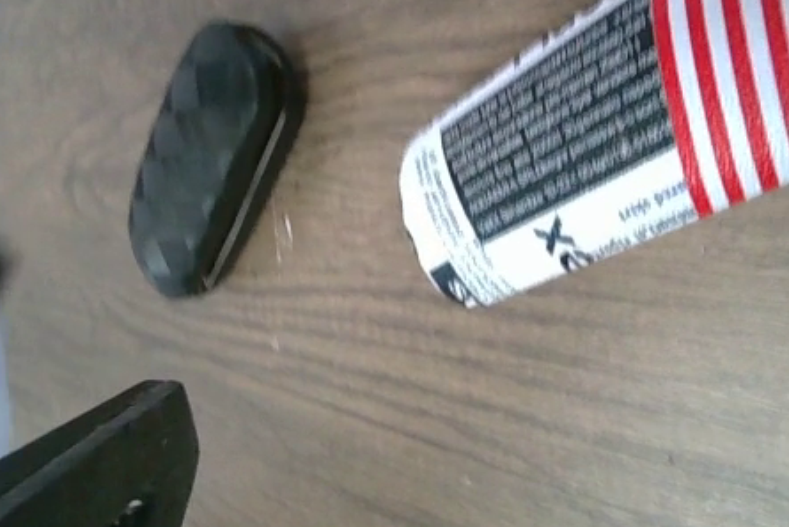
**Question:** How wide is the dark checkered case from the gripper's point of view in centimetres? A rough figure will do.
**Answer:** It measures about 6 cm.

